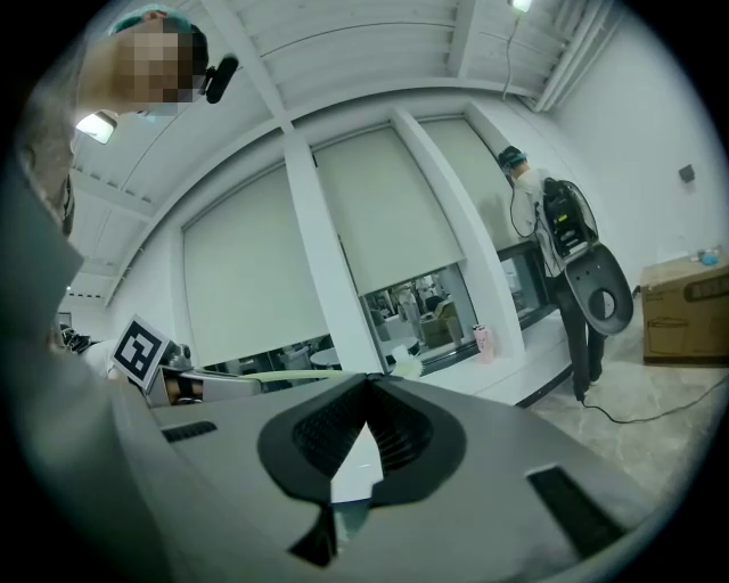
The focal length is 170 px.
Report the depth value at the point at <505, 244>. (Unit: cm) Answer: I'd say 107 centimetres.
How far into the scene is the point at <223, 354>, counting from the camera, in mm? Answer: Approximately 1232 millimetres.
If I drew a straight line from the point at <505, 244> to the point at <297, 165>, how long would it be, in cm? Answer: Just about 172 centimetres.
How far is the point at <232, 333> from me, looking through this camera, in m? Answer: Somewhere near 1.23 metres.
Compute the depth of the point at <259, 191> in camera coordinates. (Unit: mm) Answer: About 1320 millimetres from the camera.
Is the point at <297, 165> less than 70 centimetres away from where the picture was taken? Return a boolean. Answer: False
